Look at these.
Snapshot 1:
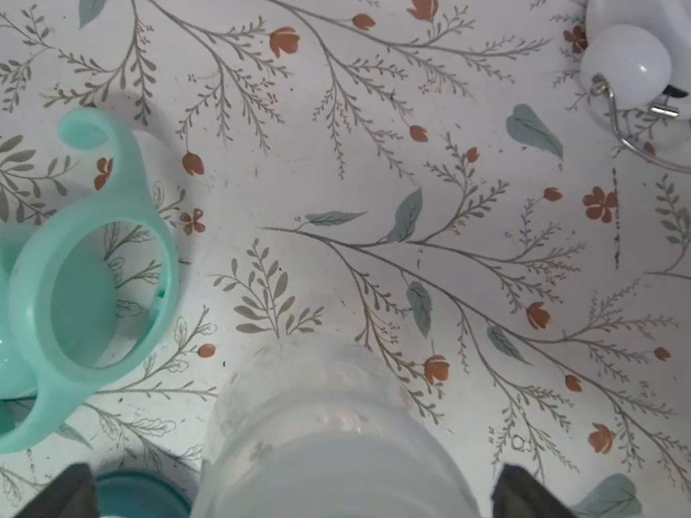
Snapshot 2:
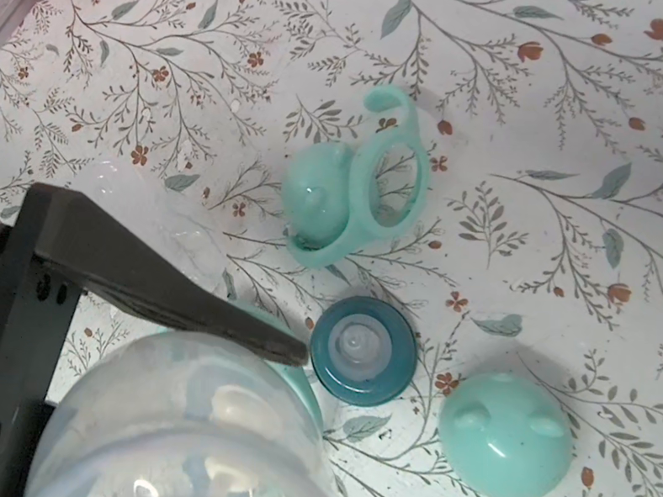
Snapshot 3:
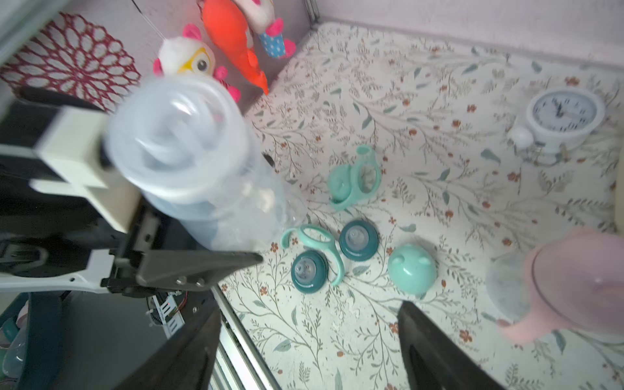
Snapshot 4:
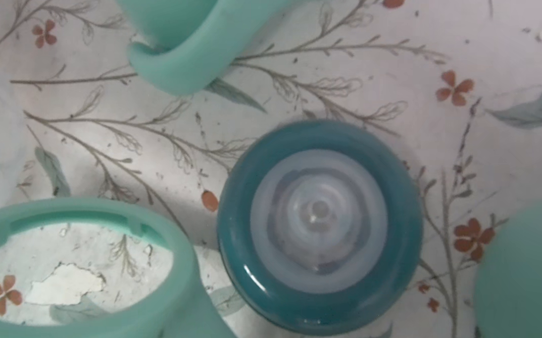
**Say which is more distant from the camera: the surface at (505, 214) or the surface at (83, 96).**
My answer is the surface at (83, 96).

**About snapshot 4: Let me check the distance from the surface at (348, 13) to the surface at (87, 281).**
Around 14.0 cm.

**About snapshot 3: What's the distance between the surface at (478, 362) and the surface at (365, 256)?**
18.4 cm or so.

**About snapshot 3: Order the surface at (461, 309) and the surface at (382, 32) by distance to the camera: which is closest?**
Should be the surface at (461, 309).

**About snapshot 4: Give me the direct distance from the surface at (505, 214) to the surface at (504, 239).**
roughly 1.1 cm

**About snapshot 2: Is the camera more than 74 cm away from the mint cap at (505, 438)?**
no

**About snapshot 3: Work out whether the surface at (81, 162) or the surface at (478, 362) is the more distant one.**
The surface at (478, 362) is deeper.

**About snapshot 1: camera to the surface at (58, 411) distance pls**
It's roughly 16.0 cm from the lens.

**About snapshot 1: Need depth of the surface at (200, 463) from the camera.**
Roughly 19.4 cm from the viewpoint.

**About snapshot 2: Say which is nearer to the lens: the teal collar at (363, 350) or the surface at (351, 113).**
The teal collar at (363, 350) is nearer the lens.

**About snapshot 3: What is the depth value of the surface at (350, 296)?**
Close to 36.4 cm.

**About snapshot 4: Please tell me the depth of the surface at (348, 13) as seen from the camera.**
The camera is 13.7 cm from the surface at (348, 13).

